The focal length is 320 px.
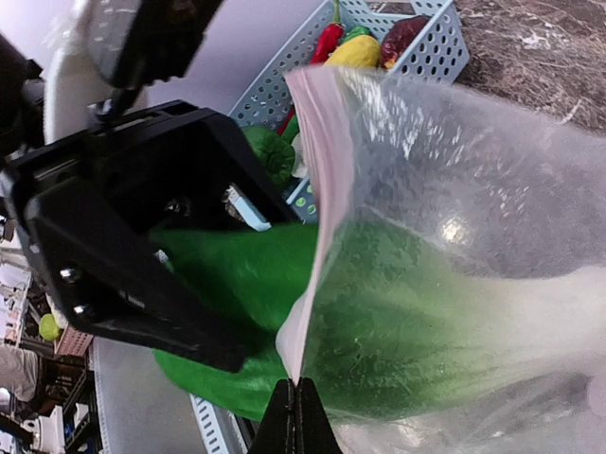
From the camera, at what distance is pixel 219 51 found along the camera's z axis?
0.538 meters

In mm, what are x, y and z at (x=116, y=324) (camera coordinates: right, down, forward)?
(-65, 36, 103)

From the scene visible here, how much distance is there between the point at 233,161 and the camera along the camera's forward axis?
0.136 metres

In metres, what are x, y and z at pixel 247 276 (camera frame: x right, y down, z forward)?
(-0.016, 0.017, 0.111)

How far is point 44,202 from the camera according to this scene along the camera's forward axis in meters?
0.075

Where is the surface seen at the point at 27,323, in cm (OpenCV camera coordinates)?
(-289.5, 103.6, 259.6)

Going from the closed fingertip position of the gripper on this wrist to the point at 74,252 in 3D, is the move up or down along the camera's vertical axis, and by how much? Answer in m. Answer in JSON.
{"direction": "up", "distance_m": 0.045}

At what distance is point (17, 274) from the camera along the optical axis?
8.915 ft

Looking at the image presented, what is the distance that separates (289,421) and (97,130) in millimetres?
123

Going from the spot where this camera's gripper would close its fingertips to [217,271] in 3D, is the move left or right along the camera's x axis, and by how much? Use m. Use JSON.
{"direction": "left", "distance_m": 0.028}

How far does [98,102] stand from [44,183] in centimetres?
4.2

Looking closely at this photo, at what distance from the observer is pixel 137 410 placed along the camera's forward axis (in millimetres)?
445

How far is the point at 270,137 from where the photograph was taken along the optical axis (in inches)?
13.71

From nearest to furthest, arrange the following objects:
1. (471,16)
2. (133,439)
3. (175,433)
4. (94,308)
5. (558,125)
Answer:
1. (94,308)
2. (558,125)
3. (471,16)
4. (175,433)
5. (133,439)

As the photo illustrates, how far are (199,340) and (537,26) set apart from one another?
41.4 centimetres

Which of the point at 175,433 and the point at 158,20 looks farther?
the point at 175,433

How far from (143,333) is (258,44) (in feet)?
1.974

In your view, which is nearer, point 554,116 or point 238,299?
point 238,299

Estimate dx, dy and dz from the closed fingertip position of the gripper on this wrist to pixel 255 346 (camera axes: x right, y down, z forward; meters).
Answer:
(-0.014, -0.011, 0.014)

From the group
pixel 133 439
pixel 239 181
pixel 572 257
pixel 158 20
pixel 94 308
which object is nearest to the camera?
pixel 158 20

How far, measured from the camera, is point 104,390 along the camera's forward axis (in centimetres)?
55.7

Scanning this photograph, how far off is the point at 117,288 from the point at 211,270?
0.122ft

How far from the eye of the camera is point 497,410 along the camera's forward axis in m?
0.169

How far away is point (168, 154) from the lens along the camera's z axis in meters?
0.132

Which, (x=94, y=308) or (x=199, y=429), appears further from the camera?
(x=199, y=429)

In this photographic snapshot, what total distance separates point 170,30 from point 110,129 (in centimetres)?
4.8

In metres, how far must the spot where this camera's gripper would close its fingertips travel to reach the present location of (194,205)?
0.103
